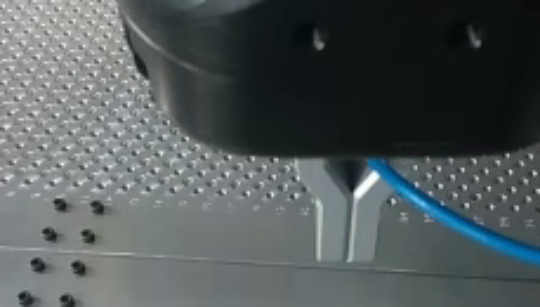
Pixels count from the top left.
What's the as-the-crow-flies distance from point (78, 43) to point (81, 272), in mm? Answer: The distance is about 284 mm.
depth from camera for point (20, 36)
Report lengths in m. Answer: I'd estimate 0.74 m.
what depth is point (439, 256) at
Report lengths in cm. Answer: That's 54 cm.
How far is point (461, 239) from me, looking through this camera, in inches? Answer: 22 in from the camera.
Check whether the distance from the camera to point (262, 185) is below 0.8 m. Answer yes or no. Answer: yes
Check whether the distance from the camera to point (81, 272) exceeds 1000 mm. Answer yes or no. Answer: no
